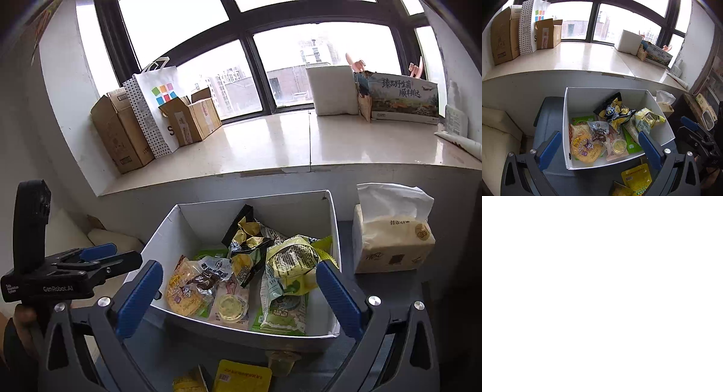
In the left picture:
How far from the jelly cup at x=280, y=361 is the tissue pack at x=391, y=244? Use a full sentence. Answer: Between the tissue pack at x=391, y=244 and the jelly cup at x=280, y=361, the distance is 217 mm.
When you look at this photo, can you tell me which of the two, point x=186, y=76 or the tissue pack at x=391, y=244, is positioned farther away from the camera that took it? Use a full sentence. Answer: Between point x=186, y=76 and the tissue pack at x=391, y=244, the greater distance from the camera belongs to point x=186, y=76.
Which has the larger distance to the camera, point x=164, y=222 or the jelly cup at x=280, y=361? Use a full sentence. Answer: Looking at point x=164, y=222 and the jelly cup at x=280, y=361, the one further back is point x=164, y=222.
